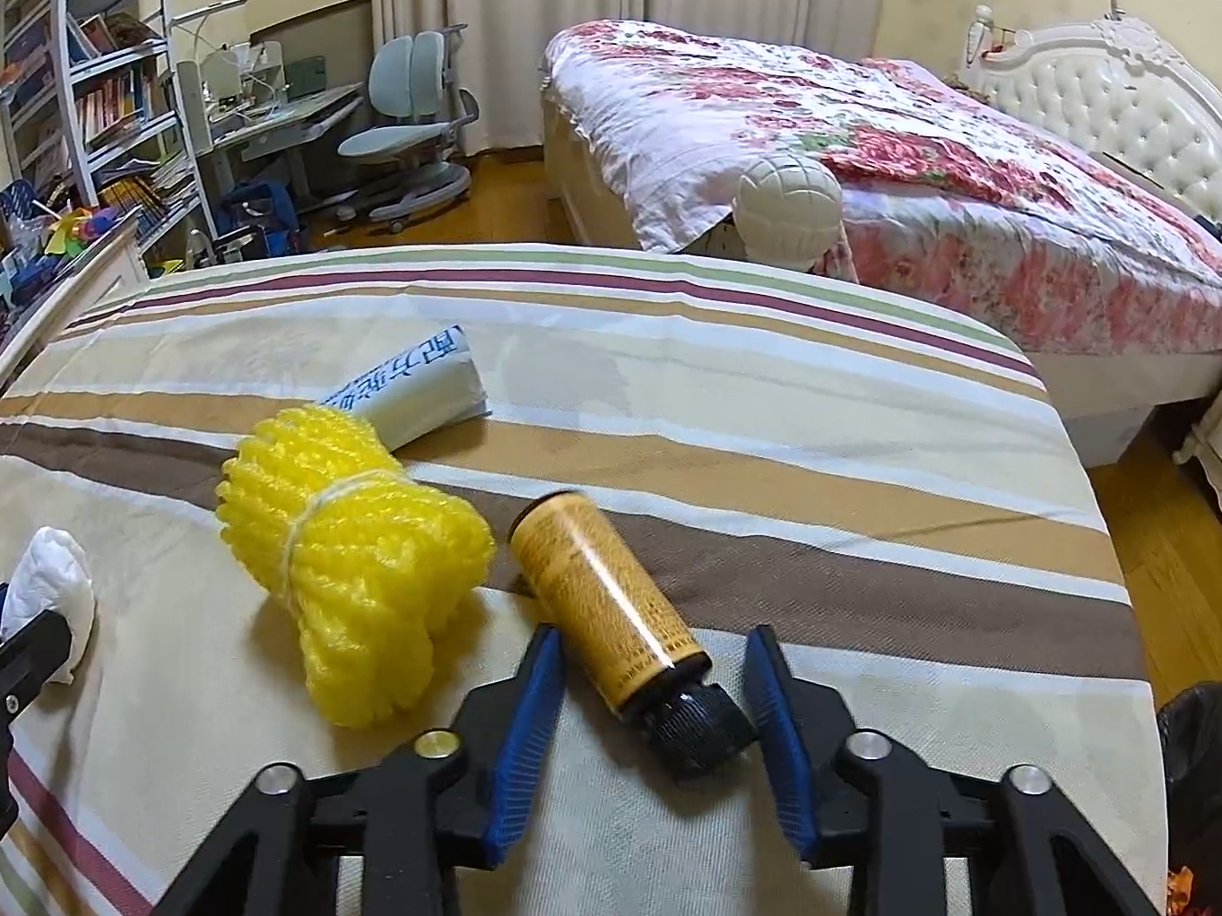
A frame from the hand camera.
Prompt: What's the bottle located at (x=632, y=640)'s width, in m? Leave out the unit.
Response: 0.022

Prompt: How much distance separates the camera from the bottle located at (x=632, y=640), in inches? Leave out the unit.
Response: 4.2

